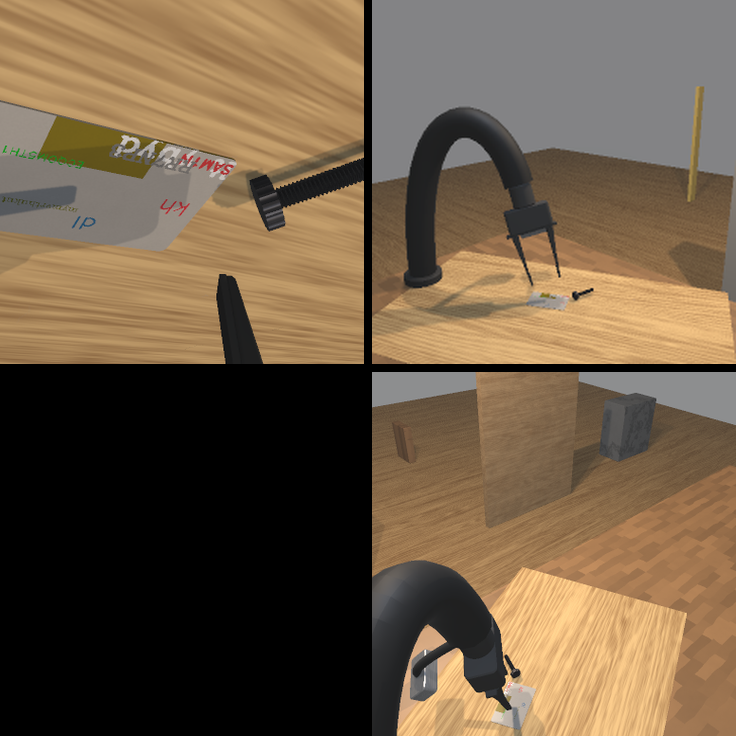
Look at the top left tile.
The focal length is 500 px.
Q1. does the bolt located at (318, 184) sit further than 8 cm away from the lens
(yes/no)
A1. yes

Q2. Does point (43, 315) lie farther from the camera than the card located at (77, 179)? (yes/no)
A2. yes

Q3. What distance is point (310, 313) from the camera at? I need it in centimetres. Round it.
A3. 29 cm

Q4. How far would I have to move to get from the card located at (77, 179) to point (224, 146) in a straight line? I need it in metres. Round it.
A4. 0.05 m

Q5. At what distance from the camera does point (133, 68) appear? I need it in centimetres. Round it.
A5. 13 cm

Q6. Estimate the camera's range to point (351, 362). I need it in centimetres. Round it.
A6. 38 cm

